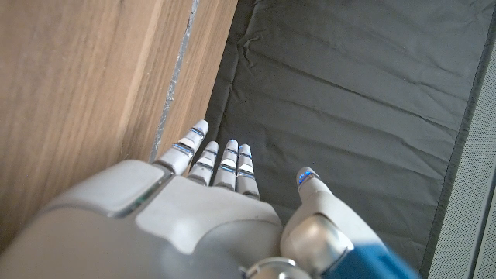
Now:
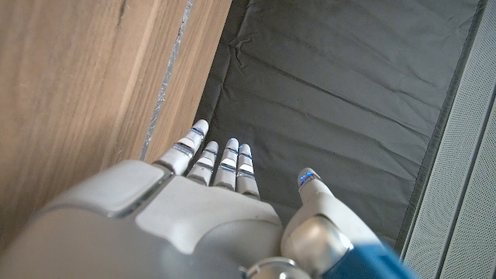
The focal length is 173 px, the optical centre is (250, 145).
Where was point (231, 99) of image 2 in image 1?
[241, 100]
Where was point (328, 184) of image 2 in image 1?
[347, 187]
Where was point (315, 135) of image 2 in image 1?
[332, 134]
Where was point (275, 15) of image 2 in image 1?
[284, 10]
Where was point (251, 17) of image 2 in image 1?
[259, 14]
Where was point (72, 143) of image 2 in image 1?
[68, 145]
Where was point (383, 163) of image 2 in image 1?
[406, 161]
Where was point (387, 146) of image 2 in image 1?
[411, 142]
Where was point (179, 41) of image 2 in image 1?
[188, 34]
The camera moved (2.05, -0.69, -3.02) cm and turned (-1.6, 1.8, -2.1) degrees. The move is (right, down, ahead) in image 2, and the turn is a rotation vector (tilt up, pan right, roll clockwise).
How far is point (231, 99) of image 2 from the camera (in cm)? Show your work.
In image 1: (241, 100)
Lens distortion: small
With the camera's turn undone = (241, 100) rotated by (1.6, -1.8, 2.1) degrees = (237, 94)
Parallax in x = 237 - 231 = 6 px, too small to triangulate
Estimated depth ~ 53.7 cm
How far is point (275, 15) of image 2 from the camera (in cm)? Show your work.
In image 1: (284, 10)
Lens distortion: small, but non-square pixels can throw off triangulation
Estimated depth ~ 54.2 cm
